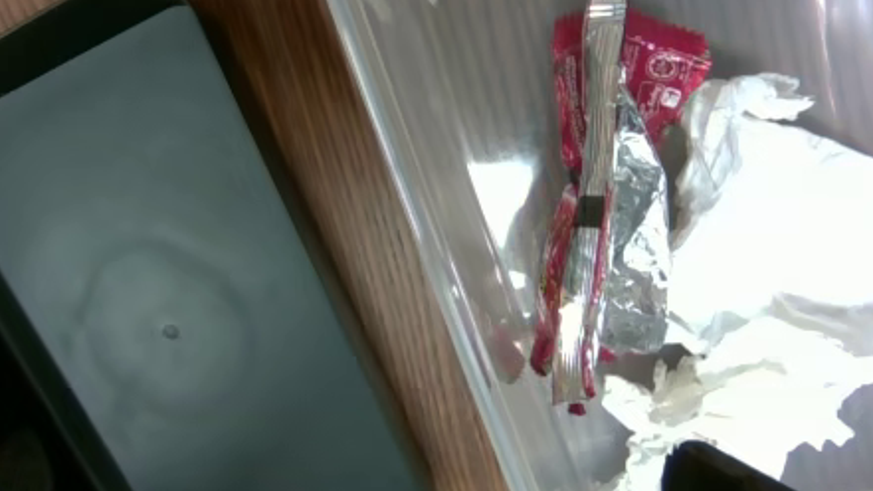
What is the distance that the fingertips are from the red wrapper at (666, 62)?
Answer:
167 mm
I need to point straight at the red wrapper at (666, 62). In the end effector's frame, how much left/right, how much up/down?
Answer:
96 mm to the right / 34 mm up
